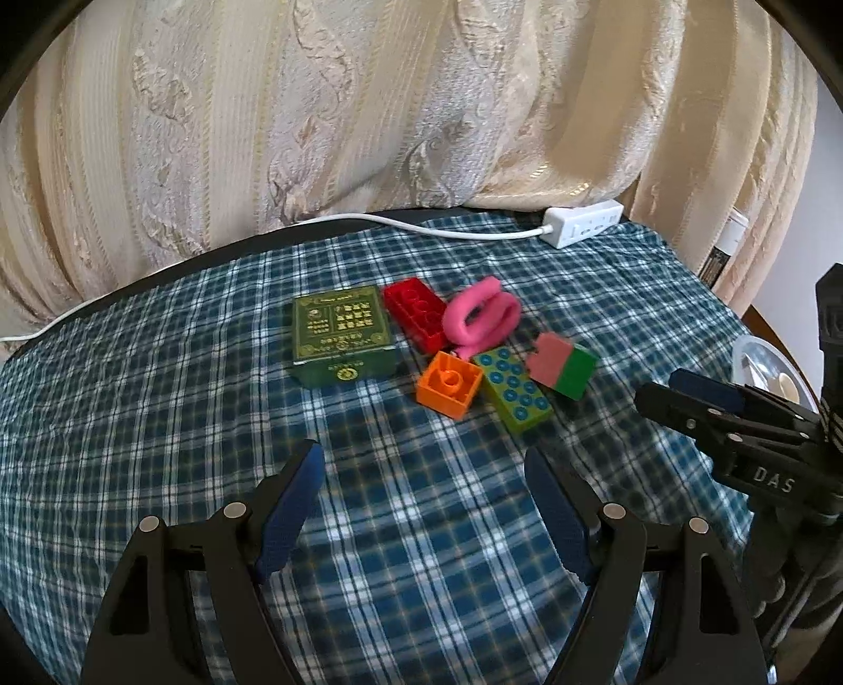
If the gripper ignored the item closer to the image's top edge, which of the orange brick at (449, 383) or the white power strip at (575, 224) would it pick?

The orange brick.

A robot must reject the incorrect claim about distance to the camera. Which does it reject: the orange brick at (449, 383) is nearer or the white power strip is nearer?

The white power strip is nearer.

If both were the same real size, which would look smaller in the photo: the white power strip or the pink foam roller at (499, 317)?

The white power strip.

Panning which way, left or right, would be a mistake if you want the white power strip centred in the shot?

Left.

